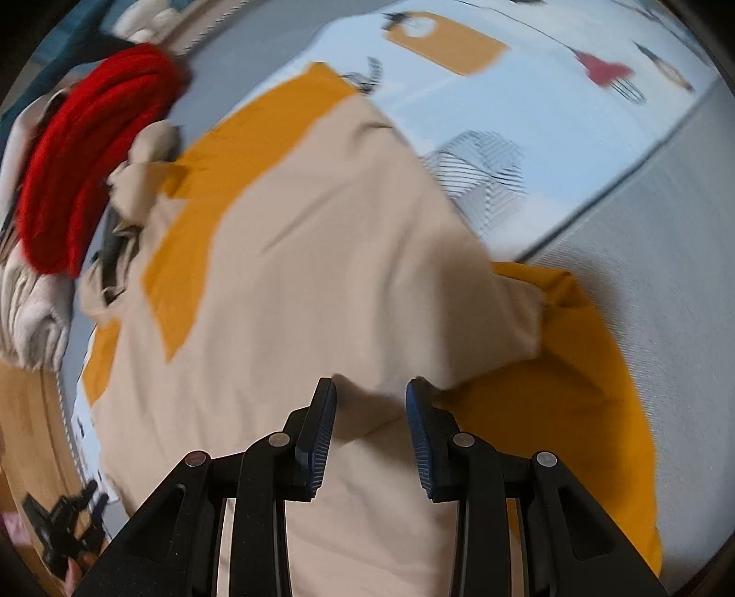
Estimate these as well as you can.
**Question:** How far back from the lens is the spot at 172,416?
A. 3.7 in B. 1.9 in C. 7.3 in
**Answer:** C

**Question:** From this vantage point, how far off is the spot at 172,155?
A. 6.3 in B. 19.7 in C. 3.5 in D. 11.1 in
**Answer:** D

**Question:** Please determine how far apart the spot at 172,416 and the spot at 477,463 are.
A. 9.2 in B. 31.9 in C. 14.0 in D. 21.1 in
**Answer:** A

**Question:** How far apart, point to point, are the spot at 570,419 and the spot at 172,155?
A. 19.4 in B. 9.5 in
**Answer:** A

